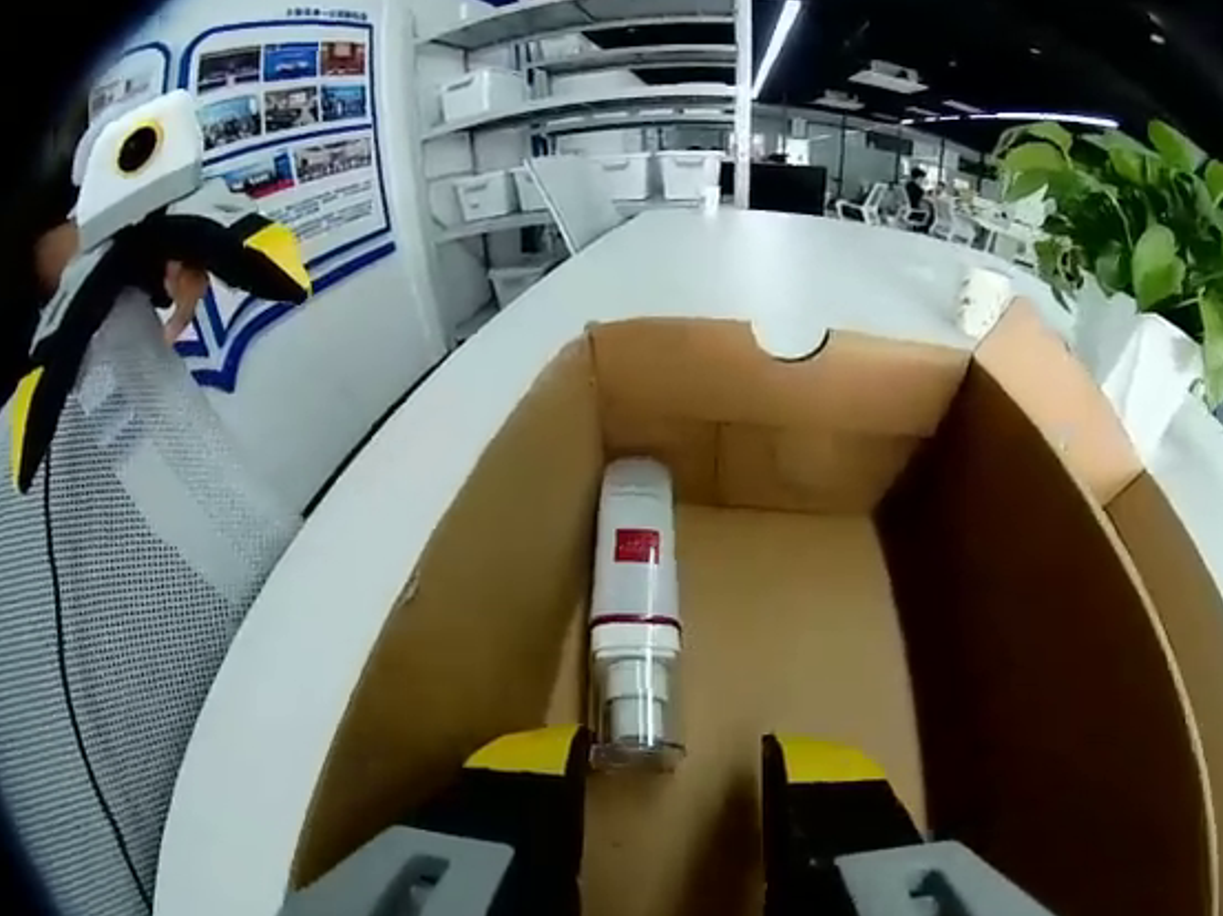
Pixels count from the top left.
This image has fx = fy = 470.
the white tube near (638, 580) how wide
In cm, please. Just the number. Answer: 2.6
What's the distance between the box near (943, 576) and the white tube near (638, 580)? In cm, please. Just the number. Answer: 11.6
Find the distance between the white tube near (638, 580) and the camera. In cm, please. Just the number. Answer: 14.2
Find the distance between the box near (943, 576) and the camera. In cm, please. Just the number. Answer: 15.9
